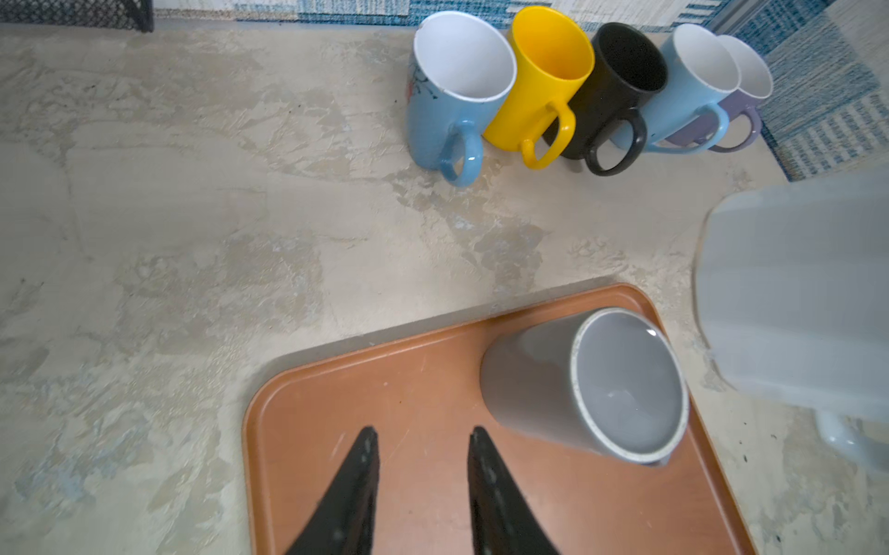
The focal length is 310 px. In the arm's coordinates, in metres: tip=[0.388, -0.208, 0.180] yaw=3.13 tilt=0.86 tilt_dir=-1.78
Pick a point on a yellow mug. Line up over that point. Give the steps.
Yellow mug: pixel (551, 45)
Going straight down, the gripper lands at: (377, 419)
Error right in the image ≈ 0.142 m
Error up in the image ≈ 0.309 m
Image right, in the arm's axes = (cos(yaw), sin(yaw)) = (cos(3.13), sin(3.13)) = (-1.000, 0.012)
Image up, in the arm's axes = (-sin(yaw), cos(yaw)) = (-0.012, -1.000)
Move = error right × image right + error up × image up = 0.142 × (-1.000, 0.012) + 0.309 × (-0.012, -1.000) = (-0.146, -0.307) m
Target = tip + move = (0.388, -0.208) + (-0.146, -0.307) = (0.242, -0.515) m
Length of the move = √((-0.146)² + (-0.307)²) = 0.340 m
Lined up before moving (within 0.02 m)? 0.340 ≥ 0.02, so no
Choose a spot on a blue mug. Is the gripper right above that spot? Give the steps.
Blue mug: pixel (692, 99)
Going straight down, the gripper lands at: (377, 419)
Error right in the image ≈ 0.290 m
Error up in the image ≈ 0.270 m
Image right, in the arm's axes = (cos(yaw), sin(yaw)) = (cos(3.13), sin(3.13)) = (-1.000, 0.012)
Image up, in the arm's axes = (-sin(yaw), cos(yaw)) = (-0.012, -1.000)
Move = error right × image right + error up × image up = 0.290 × (-1.000, 0.012) + 0.270 × (-0.012, -1.000) = (-0.293, -0.267) m
Target = tip + move = (0.388, -0.208) + (-0.293, -0.267) = (0.095, -0.475) m
Length of the move = √((-0.293)² + (-0.267)²) = 0.396 m
Lined up (within 0.02 m)? 0.396 ≥ 0.02, so no
